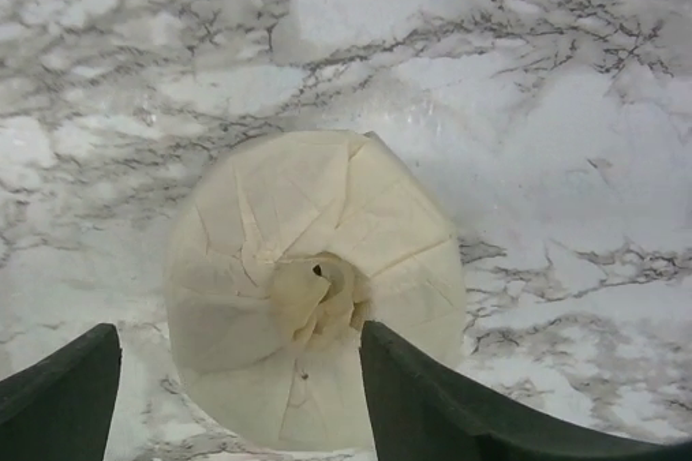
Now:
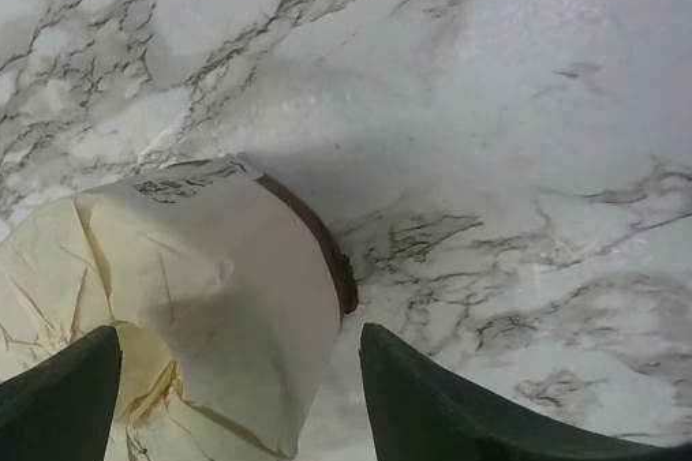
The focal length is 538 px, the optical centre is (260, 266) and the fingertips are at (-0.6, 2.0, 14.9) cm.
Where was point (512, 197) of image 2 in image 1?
[531, 240]
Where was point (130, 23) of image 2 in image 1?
out of view
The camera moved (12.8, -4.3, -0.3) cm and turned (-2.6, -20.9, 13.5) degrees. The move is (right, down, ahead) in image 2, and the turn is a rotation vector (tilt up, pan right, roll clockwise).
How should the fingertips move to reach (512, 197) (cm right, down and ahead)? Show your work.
Match in image 1: (531, 240)
Lens distortion: small
Corrected for the turn = (531, 240) rotated by (2.6, 20.9, -13.5) degrees = (827, 92)
Shift in x = 827 - 512 = 315 px
Pixels from centre = 827 - 260 = 567 px
Depth = (focal length × move right - pixels from centre × move ahead) / shift = (538 × 12.8 - 567 × (-0.3)) / 315 = (6886.4 - (-170.1)) / 315 = 7056.5 / 315 = 22.4 cm
Right of the camera = (x - centre x) × depth / focal length = (512 - 260) × 22.4 / 538 = 10.5 cm
Down from the camera = (y - centre y) × depth / focal length = (197 - 266) × 22.4 / 538 = -2.9 cm
From the fingertips = (right, down, depth) - fingertips = (10.5, -2.9, 22.4) - (-0.6, 2.0, 14.9) = (11.1, -4.9, 7.5) cm
Between the fingers? no
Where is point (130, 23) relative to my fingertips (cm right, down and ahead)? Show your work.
Match in image 1: out of view, so can't triangulate
Depth by eye ≈ 25.6 cm
Right of the camera = (x - centre x) × depth / focal length = (130 - 260) × 25.6 / 538 = -6.2 cm
Down from the camera = (y - centre y) × depth / focal length = (23 - 266) × 25.6 / 538 = -11.6 cm
From the fingertips = (right, down, depth) - fingertips = (-6.2, -11.6, 25.6) - (-0.6, 2.0, 14.9) = (-5.6, -13.6, 10.7) cm
Between the fingers? no
